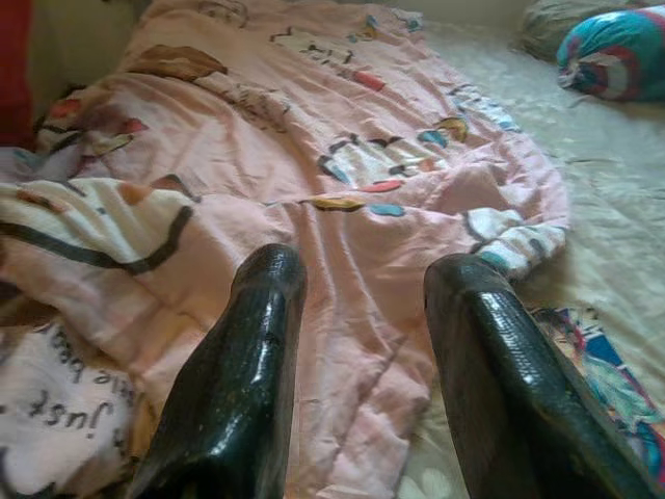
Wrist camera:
farther from camera (the point at 658,174 vs the point at 514,75): the point at 514,75
the point at 506,172 range from camera: 0.572 metres
the point at 192,260 z distance from camera: 0.310 metres
the point at 335,472 farther than the point at 64,412 by: 0.035 metres
the point at 283,172 depth estimate: 0.518 metres
estimated 3D distance, the point at 335,472 to the point at 514,75: 1.083 metres
